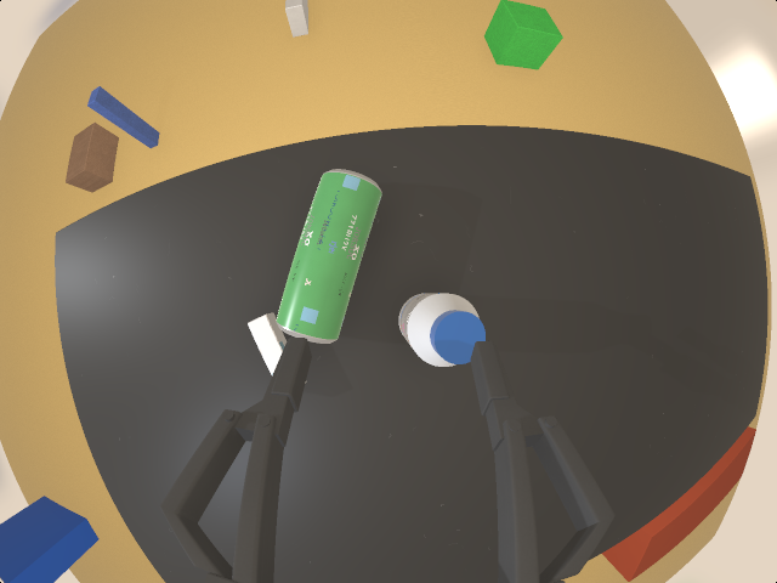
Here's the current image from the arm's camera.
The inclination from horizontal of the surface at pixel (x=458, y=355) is 0 degrees.
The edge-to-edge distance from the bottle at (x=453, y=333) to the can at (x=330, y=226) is 4.5 cm.
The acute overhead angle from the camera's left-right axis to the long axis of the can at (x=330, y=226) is 73 degrees.
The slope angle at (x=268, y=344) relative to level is 0 degrees.
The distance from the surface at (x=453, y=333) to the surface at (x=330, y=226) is 11.8 cm.
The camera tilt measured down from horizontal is 87 degrees.
